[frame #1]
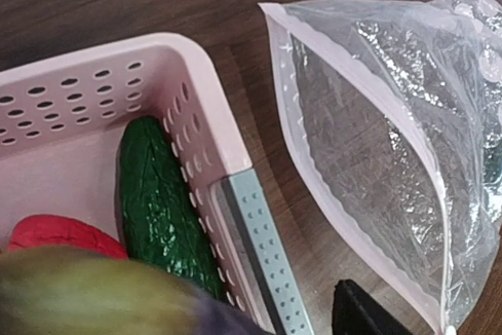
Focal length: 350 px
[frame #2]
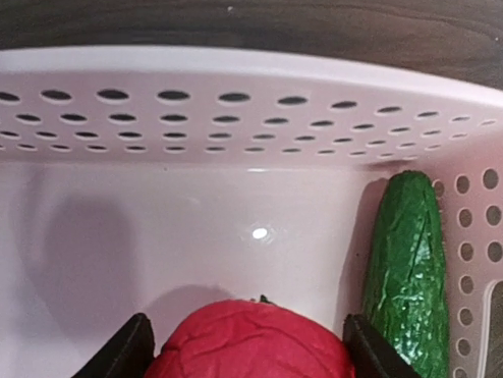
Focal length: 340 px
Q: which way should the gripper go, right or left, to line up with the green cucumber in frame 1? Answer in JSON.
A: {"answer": "left"}
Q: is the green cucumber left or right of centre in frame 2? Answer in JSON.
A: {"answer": "right"}
